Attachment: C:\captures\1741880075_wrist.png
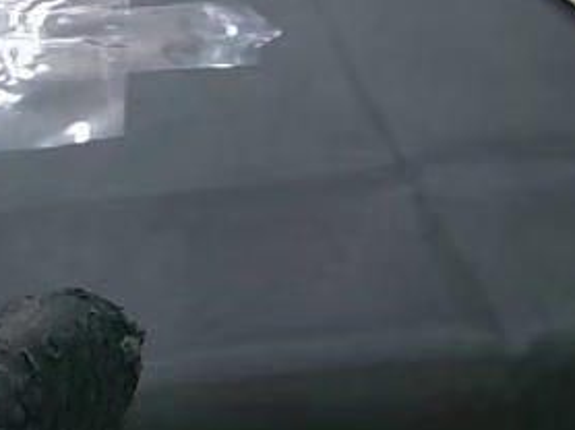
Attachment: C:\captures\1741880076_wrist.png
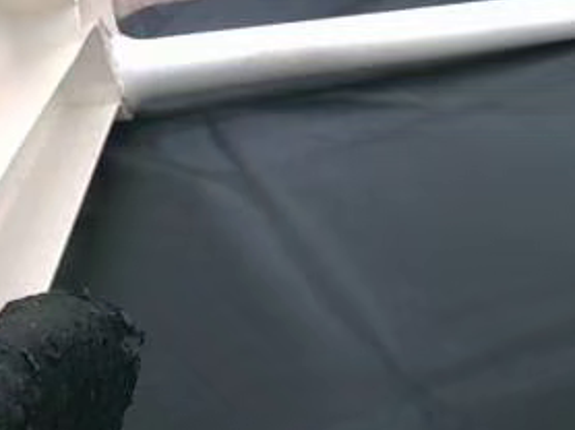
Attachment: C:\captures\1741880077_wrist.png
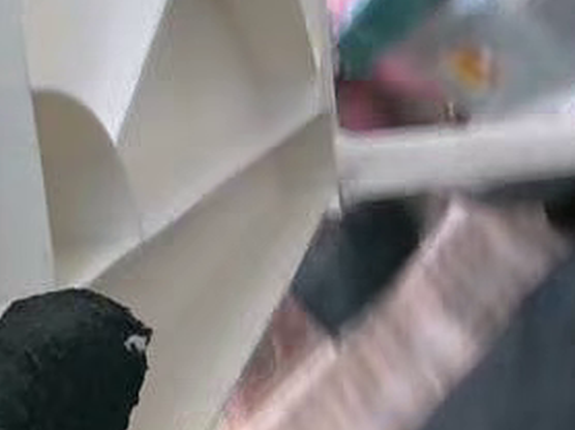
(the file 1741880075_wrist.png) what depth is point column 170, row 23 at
Maybe 33.1 centimeters.
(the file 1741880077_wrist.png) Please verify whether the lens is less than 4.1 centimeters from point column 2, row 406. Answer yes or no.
No
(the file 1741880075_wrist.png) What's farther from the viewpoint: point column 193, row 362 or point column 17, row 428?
Point column 193, row 362.
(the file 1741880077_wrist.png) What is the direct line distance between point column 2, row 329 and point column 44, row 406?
Roughly 1.0 centimeters in a straight line.
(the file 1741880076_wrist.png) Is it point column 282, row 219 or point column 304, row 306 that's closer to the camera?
The closer one is point column 304, row 306.
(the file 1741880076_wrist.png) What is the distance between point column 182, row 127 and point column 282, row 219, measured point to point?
I get 14.8 centimeters.
